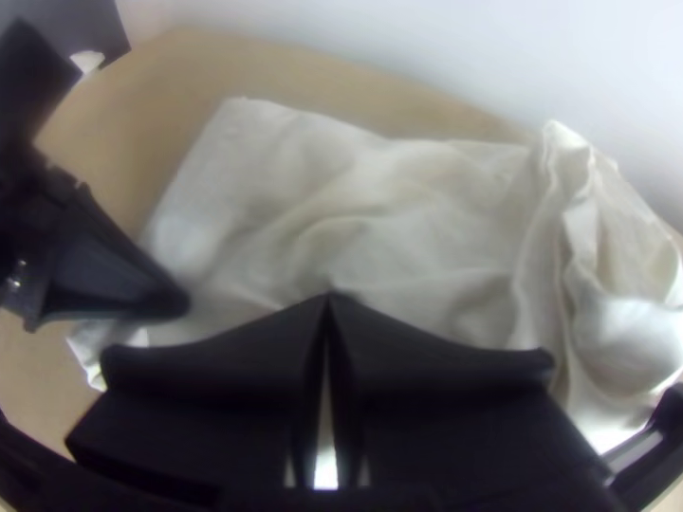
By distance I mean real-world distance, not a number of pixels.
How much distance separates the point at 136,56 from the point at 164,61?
4.40 inches

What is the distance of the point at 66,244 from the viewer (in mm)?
94

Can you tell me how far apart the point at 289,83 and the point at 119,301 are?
27.5 centimetres

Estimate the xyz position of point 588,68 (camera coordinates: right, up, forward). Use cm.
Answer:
(28.2, 19.7, 23.9)

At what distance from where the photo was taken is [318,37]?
0.438 meters

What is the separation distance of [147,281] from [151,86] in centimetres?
34.2

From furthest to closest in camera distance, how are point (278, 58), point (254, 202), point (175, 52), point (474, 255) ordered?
point (175, 52) > point (278, 58) > point (474, 255) > point (254, 202)

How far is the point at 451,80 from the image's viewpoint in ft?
1.222

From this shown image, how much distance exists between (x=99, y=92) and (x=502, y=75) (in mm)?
570

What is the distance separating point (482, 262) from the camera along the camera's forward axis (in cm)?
17.7

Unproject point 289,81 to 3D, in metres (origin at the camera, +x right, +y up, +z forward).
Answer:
(-0.054, 0.184, 0.306)

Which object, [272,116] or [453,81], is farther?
[453,81]

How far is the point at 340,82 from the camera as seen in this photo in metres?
0.300

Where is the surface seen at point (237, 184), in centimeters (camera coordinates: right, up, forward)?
(-5.3, 3.6, 15.7)

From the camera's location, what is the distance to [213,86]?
12.17 inches

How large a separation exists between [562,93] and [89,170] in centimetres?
53.3

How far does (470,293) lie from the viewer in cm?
17.0

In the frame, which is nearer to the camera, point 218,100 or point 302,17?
point 218,100

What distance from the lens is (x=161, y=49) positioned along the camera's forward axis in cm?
40.3

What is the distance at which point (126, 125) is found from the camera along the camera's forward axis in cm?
28.3

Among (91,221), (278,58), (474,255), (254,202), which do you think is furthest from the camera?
(278,58)

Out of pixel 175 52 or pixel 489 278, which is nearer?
pixel 489 278

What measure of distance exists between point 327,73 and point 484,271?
0.266 m
